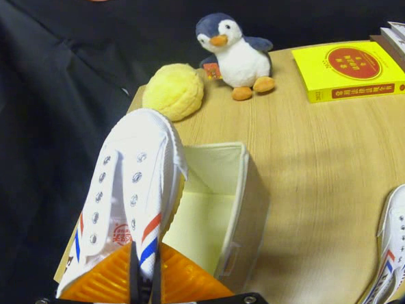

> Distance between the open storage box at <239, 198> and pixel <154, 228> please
4.2 inches
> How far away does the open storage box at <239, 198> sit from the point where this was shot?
8.2 inches
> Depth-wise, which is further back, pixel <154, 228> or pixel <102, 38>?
pixel <102, 38>
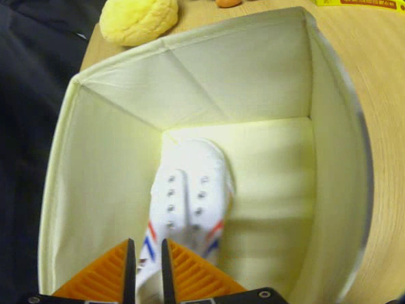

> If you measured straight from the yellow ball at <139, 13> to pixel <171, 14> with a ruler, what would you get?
2.5 inches
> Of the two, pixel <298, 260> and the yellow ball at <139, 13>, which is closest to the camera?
pixel <298, 260>
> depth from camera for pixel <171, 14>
14.0 inches
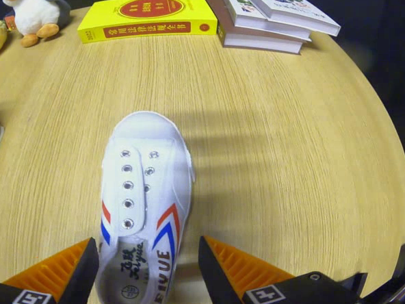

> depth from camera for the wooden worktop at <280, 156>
10.5 inches
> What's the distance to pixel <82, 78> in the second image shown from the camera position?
7.1 inches
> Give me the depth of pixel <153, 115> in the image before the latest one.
10.2 inches
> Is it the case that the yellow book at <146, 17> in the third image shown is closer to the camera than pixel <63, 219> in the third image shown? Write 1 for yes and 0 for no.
0
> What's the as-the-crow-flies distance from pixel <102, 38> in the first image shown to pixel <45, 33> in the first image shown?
12.0 inches
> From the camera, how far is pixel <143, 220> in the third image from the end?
5.0 inches
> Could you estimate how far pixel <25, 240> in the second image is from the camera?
23.5 inches
